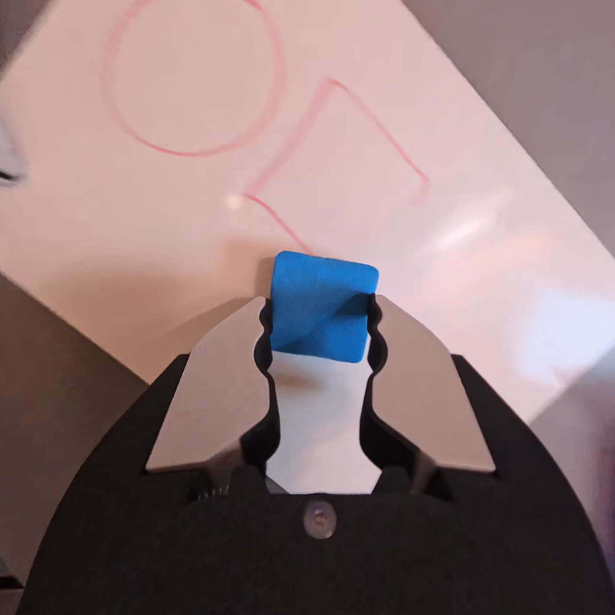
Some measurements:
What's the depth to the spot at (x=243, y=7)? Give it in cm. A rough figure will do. Approx. 14 cm
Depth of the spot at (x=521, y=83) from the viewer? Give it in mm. Approx. 144 mm
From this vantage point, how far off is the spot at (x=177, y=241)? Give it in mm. Approx. 154 mm
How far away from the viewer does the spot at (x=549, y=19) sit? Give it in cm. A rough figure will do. Approx. 14 cm
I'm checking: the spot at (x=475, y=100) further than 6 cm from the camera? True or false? True
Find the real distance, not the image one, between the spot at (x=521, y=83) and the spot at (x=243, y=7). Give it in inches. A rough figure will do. Approx. 5 in
